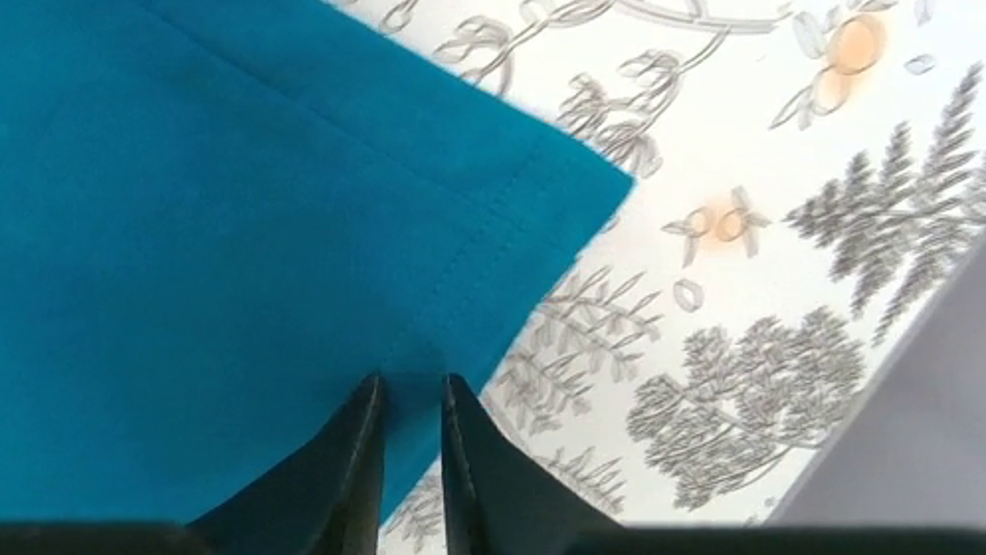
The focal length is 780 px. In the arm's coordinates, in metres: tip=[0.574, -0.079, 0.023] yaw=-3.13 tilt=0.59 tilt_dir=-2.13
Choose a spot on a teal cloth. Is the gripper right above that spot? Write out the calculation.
Teal cloth: pixel (121, 201)
Where the gripper would land: (407, 384)
Offset right in the image ≈ -0.047 m
Offset up in the image ≈ 0.041 m
Image right, in the arm's axes = (cos(yaw), sin(yaw)) = (cos(-3.13), sin(-3.13)) = (-1.000, -0.012)
Image up, in the arm's axes = (-sin(yaw), cos(yaw)) = (0.012, -1.000)
Move = offset right × image right + offset up × image up = -0.047 × (-1.000, -0.012) + 0.041 × (0.012, -1.000) = (0.047, -0.040) m
Target = tip + move = (0.574, -0.079) + (0.047, -0.040) = (0.621, -0.119) m
Distance to move = √(0.047² + (-0.040)²) = 0.062 m
Lined up (within 0.02 m)? 0.062 ≥ 0.02, so no
